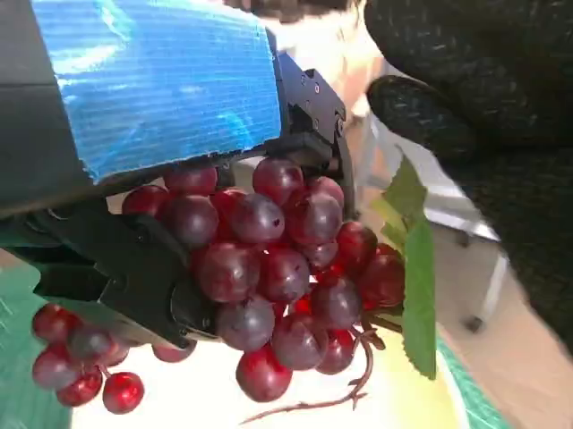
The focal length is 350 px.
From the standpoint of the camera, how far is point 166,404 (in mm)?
258

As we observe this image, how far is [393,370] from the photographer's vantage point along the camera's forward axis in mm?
287

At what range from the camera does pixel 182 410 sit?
254mm

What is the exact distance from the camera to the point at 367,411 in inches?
10.18

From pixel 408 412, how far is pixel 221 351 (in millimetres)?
154

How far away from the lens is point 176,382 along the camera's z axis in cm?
27.3

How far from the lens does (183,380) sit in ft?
0.898

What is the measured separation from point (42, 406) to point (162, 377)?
0.085m

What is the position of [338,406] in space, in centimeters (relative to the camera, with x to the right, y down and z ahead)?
(4.0, 14.2, 26.1)

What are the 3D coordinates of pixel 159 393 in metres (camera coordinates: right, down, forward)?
(-0.095, 0.134, 0.264)

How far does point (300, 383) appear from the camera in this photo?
27.6 cm

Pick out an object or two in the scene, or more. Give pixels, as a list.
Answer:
- green leaf (416, 286)

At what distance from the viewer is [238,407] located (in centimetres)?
25.8
